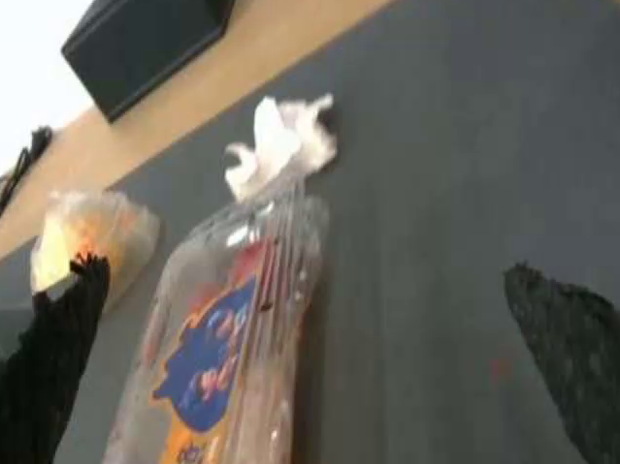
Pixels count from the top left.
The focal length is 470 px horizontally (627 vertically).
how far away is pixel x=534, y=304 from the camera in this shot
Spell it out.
One hundred fourteen millimetres.

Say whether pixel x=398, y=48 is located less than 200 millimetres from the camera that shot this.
No.

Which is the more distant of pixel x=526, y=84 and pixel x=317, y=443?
Pixel x=526, y=84.

